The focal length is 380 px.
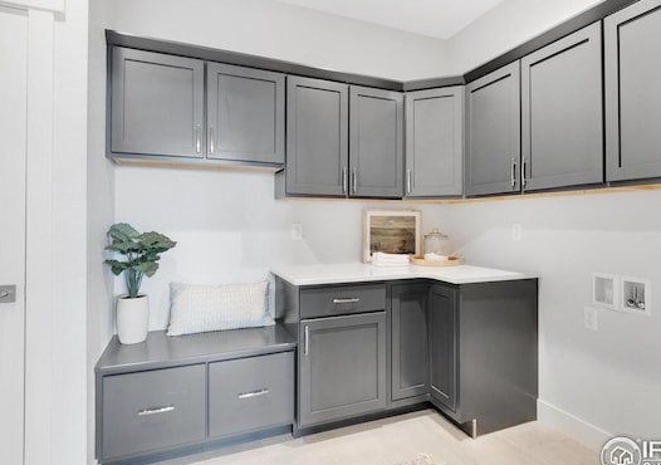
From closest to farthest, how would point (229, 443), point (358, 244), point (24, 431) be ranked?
point (24, 431) < point (229, 443) < point (358, 244)

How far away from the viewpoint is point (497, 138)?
2263mm

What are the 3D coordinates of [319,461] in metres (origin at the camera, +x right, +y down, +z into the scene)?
(-0.05, 1.23, 2.01)

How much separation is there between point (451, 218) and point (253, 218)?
64.8 inches

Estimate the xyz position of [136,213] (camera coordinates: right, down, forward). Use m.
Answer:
(-1.20, -0.12, 2.42)

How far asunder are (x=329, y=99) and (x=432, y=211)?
1.32 metres

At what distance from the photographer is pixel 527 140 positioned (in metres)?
2.05

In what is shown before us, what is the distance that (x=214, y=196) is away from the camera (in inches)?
102

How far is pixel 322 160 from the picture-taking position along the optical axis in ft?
8.16

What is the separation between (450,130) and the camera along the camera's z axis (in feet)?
8.39

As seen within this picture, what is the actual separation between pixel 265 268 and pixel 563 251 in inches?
76.5

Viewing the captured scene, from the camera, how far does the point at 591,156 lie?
1.71m

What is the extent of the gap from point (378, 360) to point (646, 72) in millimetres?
1971

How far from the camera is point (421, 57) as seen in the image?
3.23 metres

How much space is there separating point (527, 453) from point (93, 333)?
235 cm

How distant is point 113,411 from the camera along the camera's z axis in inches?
75.1

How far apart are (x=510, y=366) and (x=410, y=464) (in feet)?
2.86

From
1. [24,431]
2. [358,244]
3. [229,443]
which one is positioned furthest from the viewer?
[358,244]

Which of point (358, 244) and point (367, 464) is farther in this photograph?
point (358, 244)

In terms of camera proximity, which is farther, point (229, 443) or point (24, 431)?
point (229, 443)

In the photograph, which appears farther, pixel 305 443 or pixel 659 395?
pixel 305 443

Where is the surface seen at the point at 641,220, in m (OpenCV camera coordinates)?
(1.56, -0.06, 1.79)

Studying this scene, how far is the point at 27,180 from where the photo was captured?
169cm
